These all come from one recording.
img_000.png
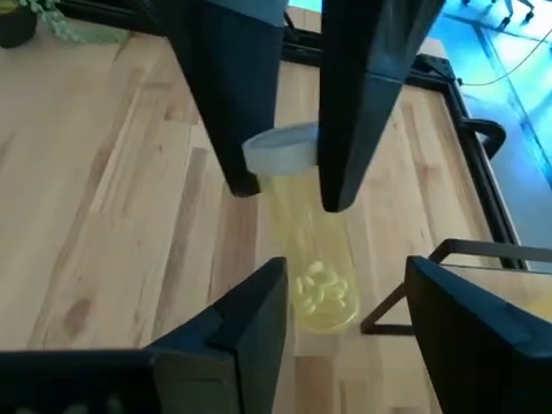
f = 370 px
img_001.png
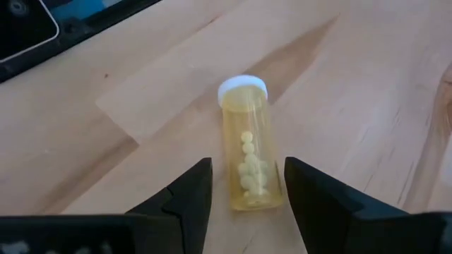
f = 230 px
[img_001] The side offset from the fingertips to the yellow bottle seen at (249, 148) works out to 0.001 m left.
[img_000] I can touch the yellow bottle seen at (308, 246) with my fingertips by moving 0.013 m left, 0.006 m up and 0.003 m forward.
